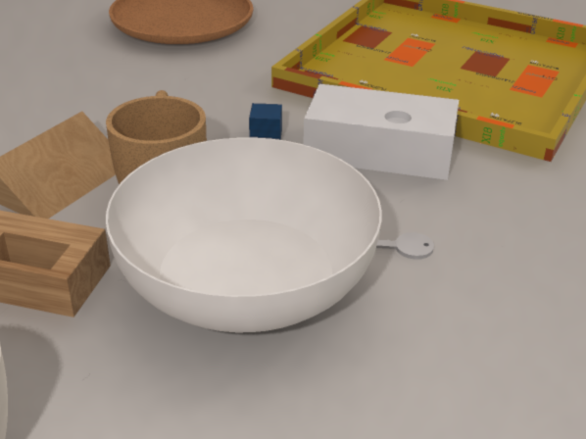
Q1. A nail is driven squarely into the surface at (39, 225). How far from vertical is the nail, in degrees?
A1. 0 degrees

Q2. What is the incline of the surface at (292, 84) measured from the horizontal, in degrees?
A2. 90 degrees

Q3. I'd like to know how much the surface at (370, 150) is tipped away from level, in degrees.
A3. 90 degrees

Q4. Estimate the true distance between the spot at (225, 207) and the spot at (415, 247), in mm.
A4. 139 millimetres

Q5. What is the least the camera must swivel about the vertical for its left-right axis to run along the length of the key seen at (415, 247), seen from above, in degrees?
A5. 13 degrees

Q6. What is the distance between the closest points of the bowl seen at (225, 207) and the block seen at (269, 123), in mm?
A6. 93 millimetres

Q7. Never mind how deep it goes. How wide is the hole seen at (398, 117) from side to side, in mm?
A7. 21 millimetres

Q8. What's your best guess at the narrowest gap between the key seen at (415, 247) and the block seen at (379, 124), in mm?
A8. 81 millimetres

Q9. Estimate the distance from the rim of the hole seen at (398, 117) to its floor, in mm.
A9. 6 millimetres

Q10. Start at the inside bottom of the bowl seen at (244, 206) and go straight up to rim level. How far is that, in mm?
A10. 51 millimetres

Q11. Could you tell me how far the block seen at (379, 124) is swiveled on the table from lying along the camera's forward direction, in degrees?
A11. 78 degrees

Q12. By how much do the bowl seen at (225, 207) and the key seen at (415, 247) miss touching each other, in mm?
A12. 25 millimetres

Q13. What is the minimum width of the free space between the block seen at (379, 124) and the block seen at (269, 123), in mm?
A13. 24 millimetres

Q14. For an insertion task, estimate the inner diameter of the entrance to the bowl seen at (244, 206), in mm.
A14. 170 millimetres

